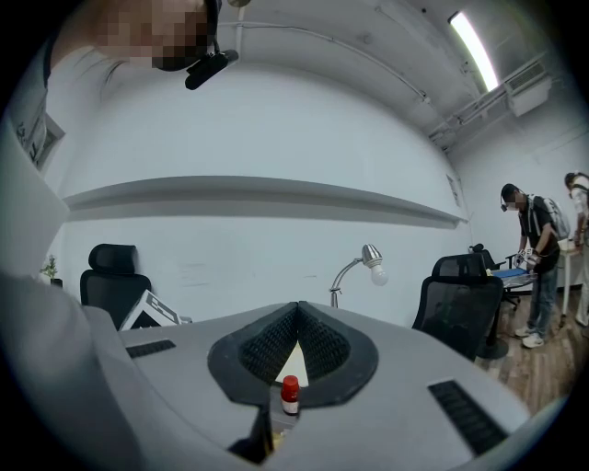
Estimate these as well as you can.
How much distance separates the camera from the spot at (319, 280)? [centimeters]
roughly 81.4 centimetres
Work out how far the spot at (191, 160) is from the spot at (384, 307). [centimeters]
roughly 159.9 centimetres
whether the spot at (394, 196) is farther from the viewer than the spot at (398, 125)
no
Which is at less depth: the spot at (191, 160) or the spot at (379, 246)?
the spot at (191, 160)
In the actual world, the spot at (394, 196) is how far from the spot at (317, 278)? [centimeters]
roughly 84.1 centimetres
